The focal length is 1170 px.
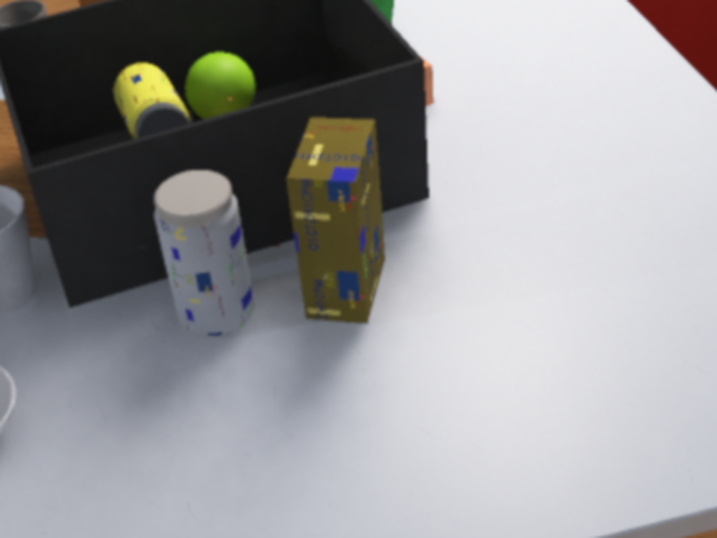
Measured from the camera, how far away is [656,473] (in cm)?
96.9

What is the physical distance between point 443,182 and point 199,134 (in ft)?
1.001

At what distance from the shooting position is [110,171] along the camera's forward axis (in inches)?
43.08

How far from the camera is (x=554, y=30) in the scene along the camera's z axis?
4.958ft

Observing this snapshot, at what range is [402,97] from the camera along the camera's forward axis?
1172mm

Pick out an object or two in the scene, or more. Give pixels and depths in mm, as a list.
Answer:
- box (338, 219): 1045 mm

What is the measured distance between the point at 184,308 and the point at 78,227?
132 millimetres

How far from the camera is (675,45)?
79.82 inches

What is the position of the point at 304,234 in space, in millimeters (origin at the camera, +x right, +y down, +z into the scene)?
(-49, -31, 1064)

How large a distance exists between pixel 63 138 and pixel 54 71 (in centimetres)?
9.0

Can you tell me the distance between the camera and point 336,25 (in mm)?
1386

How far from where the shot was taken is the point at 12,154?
4.572ft

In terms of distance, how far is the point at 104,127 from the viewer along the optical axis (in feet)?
4.593

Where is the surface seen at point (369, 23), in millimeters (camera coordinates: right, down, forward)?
(11, -264, 1264)
